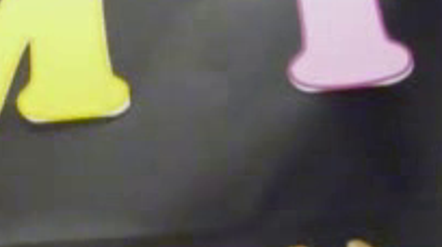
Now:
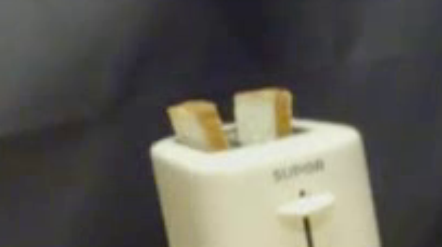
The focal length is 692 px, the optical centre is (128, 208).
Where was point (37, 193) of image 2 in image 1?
out of view
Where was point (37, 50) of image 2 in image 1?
[199, 160]
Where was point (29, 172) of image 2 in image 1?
out of view
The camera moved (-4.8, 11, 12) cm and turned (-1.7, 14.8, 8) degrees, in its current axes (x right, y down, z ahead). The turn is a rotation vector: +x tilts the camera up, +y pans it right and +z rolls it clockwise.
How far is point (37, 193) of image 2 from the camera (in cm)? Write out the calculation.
In image 1: out of view, so can't triangulate
Estimated depth ≈ 77.4 cm
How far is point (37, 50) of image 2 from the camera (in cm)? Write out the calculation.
In image 1: (199, 160)
Lens distortion: too large to triangulate
Estimated depth ≈ 75.8 cm
